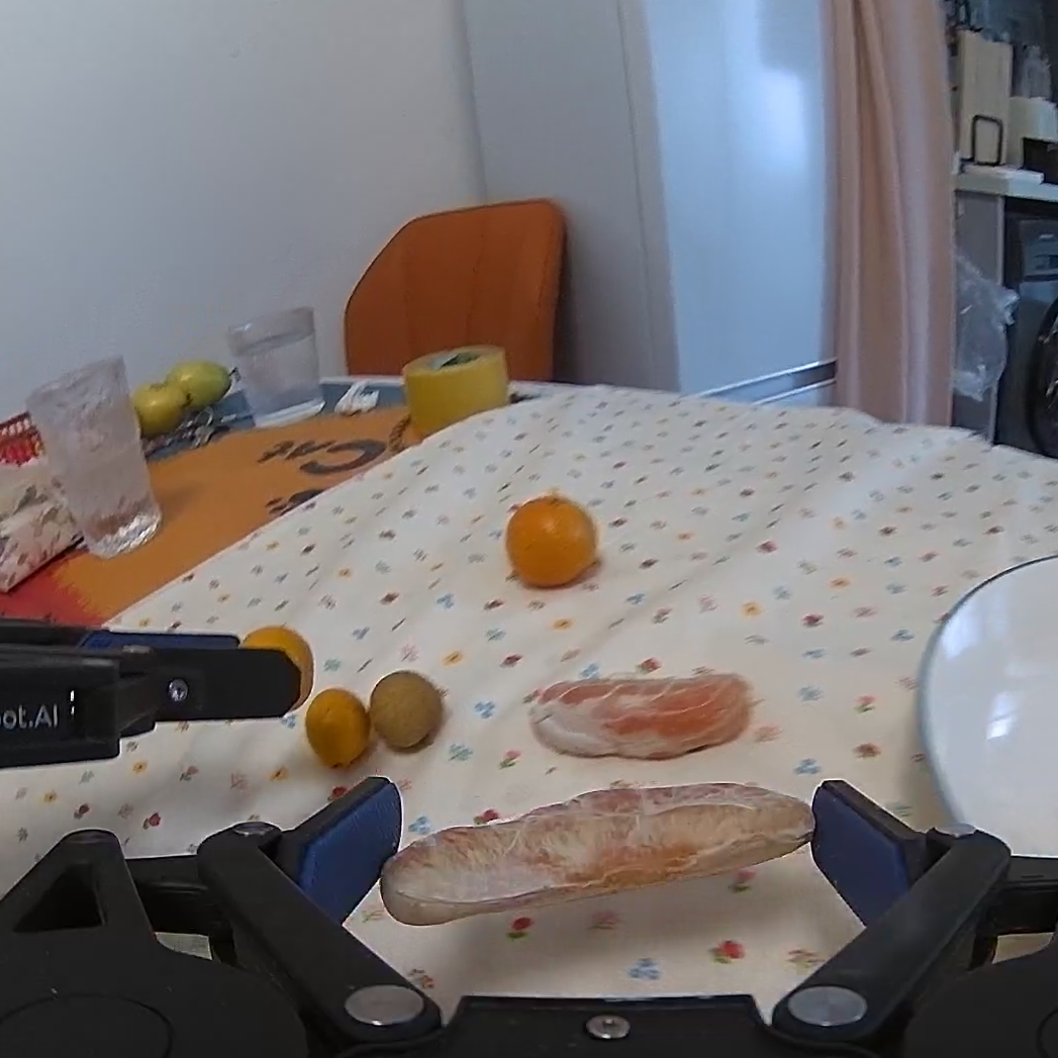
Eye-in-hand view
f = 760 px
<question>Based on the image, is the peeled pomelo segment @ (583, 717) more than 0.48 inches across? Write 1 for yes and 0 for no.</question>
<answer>1</answer>
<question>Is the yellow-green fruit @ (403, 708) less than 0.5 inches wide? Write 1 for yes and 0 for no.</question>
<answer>0</answer>
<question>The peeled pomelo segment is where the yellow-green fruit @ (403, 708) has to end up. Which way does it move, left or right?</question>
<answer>right</answer>
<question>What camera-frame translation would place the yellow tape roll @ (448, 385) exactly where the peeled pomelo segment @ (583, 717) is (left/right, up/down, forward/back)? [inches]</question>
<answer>right 4.3 inches / down 7.7 inches / back 11.4 inches</answer>
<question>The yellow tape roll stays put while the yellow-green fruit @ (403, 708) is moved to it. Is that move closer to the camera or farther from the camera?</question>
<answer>farther</answer>
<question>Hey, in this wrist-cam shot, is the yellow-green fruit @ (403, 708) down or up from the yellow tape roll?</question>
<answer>down</answer>
